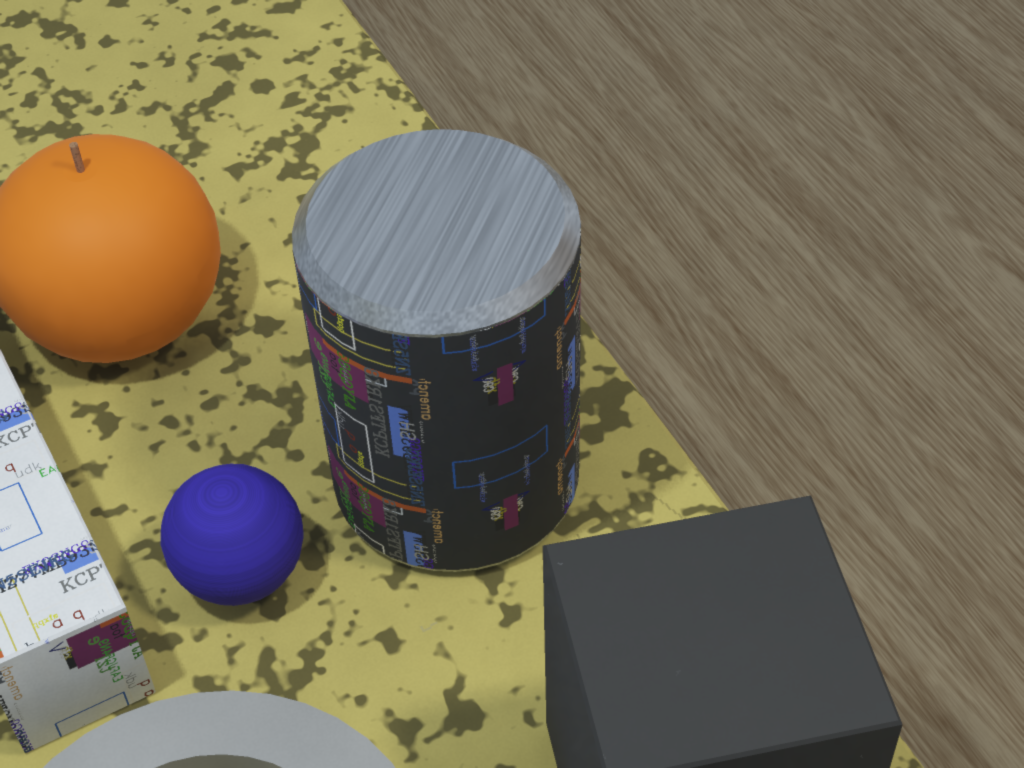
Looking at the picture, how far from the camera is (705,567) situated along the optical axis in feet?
1.310

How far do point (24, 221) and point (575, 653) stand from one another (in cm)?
23.1

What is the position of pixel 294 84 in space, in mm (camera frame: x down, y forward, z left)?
(-111, 646, 81)

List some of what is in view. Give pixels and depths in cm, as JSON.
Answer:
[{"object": "can", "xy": [445, 344], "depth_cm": 42.3}]

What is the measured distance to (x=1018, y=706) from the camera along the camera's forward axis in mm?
1201

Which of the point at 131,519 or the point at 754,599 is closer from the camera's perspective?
the point at 754,599

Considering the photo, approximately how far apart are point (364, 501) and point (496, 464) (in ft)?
0.149

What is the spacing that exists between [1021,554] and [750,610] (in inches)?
37.41

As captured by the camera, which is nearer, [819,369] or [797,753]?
[797,753]

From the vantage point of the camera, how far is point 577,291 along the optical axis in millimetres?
450

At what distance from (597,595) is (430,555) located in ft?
0.350

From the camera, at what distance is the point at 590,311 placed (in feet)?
4.758

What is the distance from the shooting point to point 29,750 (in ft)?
1.535

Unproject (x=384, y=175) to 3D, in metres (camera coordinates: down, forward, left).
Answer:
(-0.054, 0.452, 0.033)

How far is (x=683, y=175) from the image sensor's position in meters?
1.554

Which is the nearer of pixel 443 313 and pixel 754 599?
pixel 754 599

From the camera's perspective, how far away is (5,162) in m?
0.622

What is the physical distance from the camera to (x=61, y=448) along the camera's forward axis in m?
0.537
